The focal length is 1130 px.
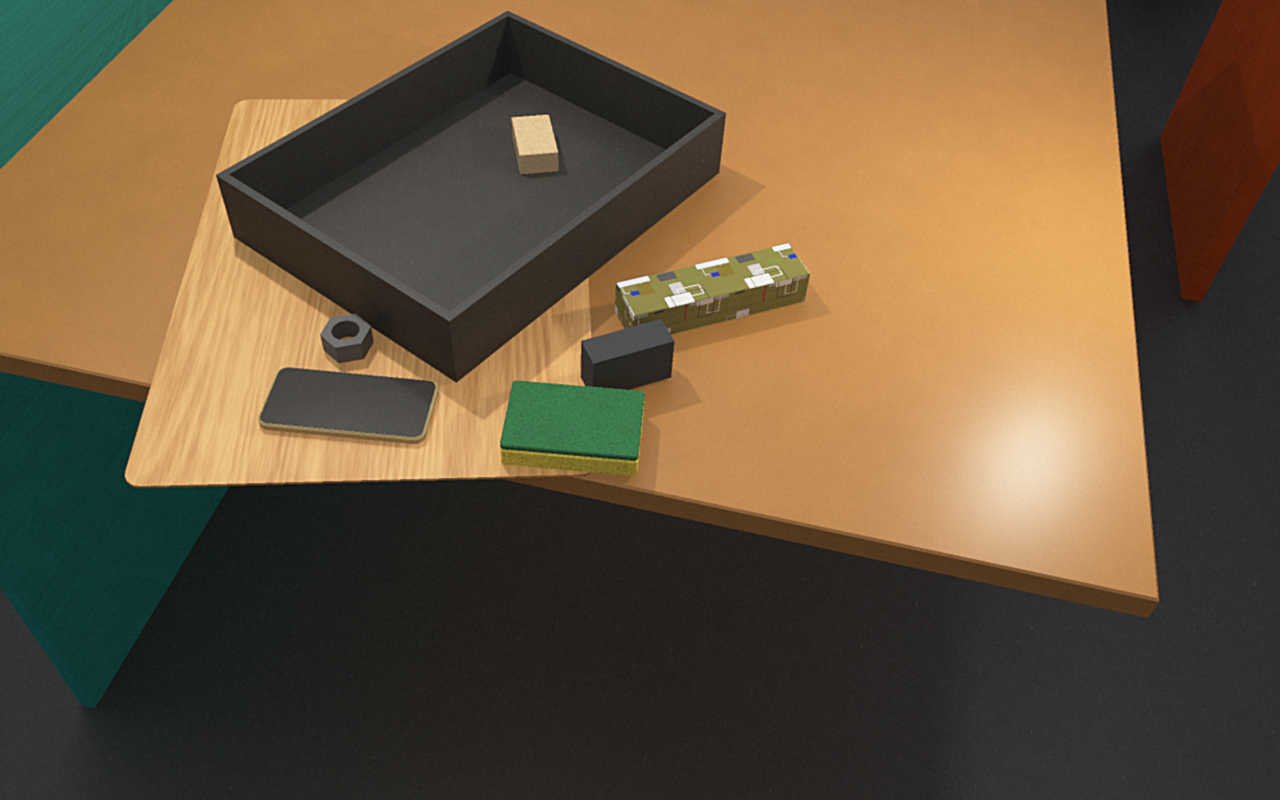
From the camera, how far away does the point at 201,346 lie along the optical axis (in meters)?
1.009

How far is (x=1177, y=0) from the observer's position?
3.003 metres

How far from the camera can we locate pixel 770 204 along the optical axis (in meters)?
1.184

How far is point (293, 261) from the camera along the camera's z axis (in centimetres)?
105.6

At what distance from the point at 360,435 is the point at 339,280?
163 mm

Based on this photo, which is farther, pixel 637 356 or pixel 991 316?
pixel 991 316

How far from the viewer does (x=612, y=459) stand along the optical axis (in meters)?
0.918

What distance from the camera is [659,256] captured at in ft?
3.679

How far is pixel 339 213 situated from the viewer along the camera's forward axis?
1.135m

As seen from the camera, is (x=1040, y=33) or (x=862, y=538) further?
(x=1040, y=33)

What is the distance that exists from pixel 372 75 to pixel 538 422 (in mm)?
592

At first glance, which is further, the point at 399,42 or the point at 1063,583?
the point at 399,42

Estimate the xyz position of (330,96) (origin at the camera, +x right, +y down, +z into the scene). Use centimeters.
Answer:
(-34.9, -34.2, 128.0)

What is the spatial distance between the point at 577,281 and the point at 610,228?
0.060 metres

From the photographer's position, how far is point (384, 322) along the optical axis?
101.2 cm

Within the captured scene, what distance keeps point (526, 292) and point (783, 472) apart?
0.279 meters

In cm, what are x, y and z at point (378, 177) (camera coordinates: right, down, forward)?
(-27.1, -23.1, 117.7)
